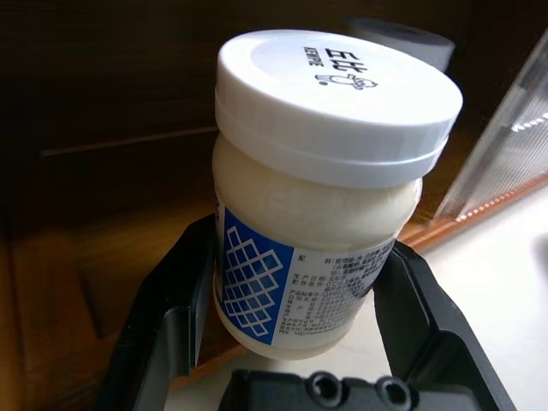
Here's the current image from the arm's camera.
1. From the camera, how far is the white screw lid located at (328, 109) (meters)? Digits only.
0.056
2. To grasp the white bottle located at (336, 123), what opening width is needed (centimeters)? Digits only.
4.5
